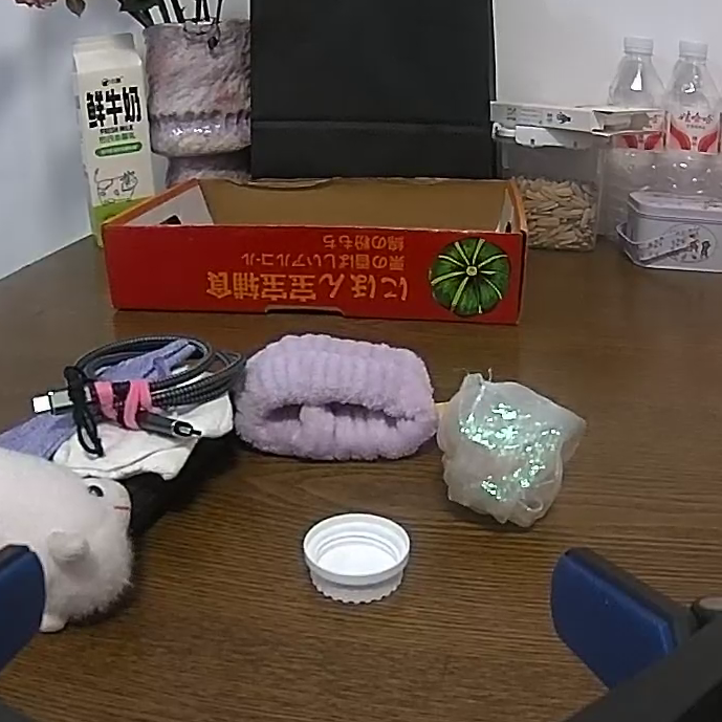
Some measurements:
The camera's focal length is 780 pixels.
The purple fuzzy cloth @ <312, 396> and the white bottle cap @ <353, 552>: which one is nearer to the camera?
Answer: The white bottle cap.
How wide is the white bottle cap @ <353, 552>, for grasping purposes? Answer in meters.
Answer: 0.040 m.
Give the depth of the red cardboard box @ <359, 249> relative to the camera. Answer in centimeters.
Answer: 56.1 cm.
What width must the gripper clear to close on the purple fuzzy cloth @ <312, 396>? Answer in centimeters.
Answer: 6.3 cm.
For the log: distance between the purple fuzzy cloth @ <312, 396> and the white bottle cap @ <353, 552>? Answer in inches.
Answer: 4.1 in.
